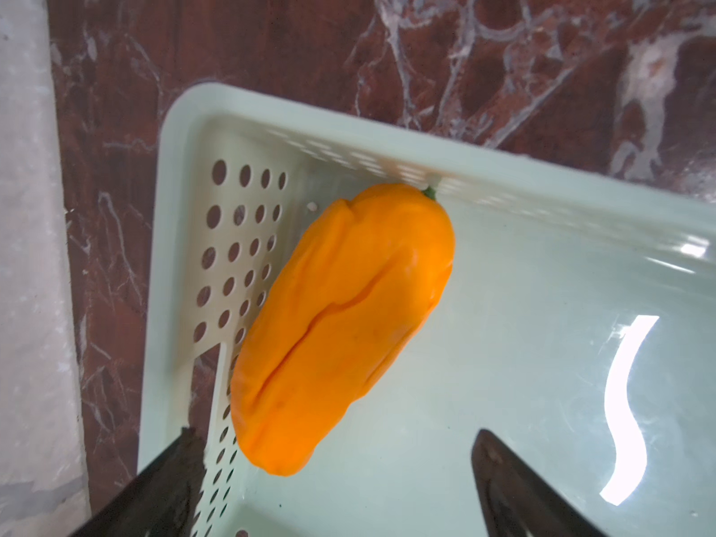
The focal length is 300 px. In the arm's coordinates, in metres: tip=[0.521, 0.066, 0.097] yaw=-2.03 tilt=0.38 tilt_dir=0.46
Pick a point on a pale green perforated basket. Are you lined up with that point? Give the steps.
Pale green perforated basket: pixel (584, 254)
Going straight down, the gripper lands at: (359, 386)
Error right in the picture ~ 0.091 m
Error up in the picture ~ 0.047 m
Picture right, in the arm's axes = (cos(yaw), sin(yaw)) = (cos(-2.03), sin(-2.03)) = (-0.443, -0.896)
Picture up, in the arm's axes = (-sin(yaw), cos(yaw)) = (0.896, -0.443)
Move = error right * picture right + error up * picture up = 0.091 * (-0.443, -0.896) + 0.047 * (0.896, -0.443) = (0.002, -0.102) m
Goal = tip + move = (0.521, 0.066) + (0.002, -0.102) = (0.523, -0.036) m
Length of the move = sqrt(0.002**2 + (-0.102)**2) = 0.102 m
Lined up (within 0.02 m)? 0.102 >= 0.02, so no
